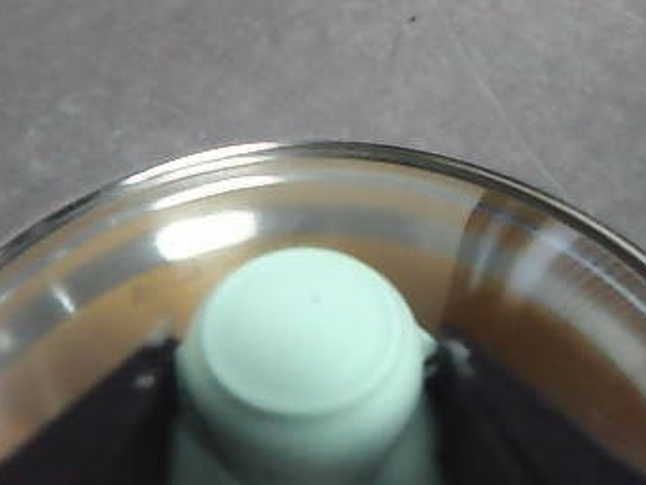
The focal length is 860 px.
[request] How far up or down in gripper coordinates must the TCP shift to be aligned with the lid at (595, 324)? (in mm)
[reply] 20 millimetres down
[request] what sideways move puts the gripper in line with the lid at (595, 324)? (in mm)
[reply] 56 millimetres to the right
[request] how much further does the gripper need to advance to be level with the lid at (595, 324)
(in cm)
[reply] 4.3 centimetres
